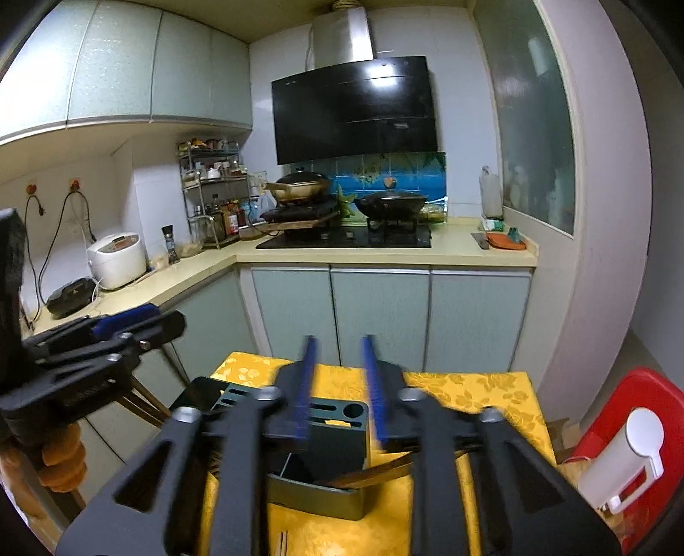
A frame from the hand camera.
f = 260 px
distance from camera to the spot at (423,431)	6.1 centimeters
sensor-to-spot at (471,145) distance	109.7 centimeters
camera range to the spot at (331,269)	97.6 centimeters
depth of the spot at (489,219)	111.9 centimeters
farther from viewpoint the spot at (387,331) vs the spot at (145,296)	the spot at (387,331)
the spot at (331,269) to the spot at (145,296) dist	68.5 centimeters
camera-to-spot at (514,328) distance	83.3 centimeters
